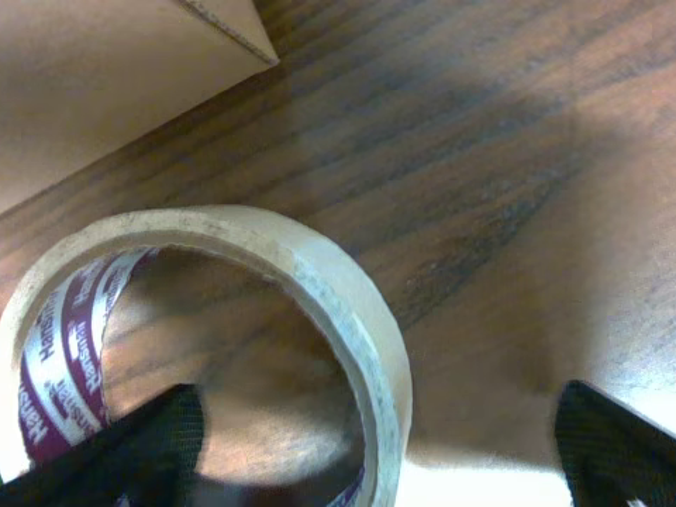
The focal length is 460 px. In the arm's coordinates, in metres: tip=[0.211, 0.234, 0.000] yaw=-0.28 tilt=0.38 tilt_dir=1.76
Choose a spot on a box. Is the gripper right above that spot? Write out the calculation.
Box: at (64, 75)
Spot straight below the gripper: (376, 419)
Gap right in the image ≈ -0.049 m
Gap up in the image ≈ 0.065 m
Image right, in the arm's axes = (cos(yaw), sin(yaw)) = (cos(-0.28), sin(-0.28)) = (0.961, -0.276)
Image up, in the arm's axes = (-sin(yaw), cos(yaw)) = (0.276, 0.961)
Move = gap right · image right + gap up · image up = -0.049 · (0.961, -0.276) + 0.065 · (0.276, 0.961) = (-0.029, 0.076) m
New position = tip + move = (0.211, 0.234) + (-0.029, 0.076) = (0.182, 0.310) m
Length of the move = √((-0.029)² + 0.076²) = 0.081 m
Lined up (within 0.02 m)? 0.081 ≥ 0.02, so no
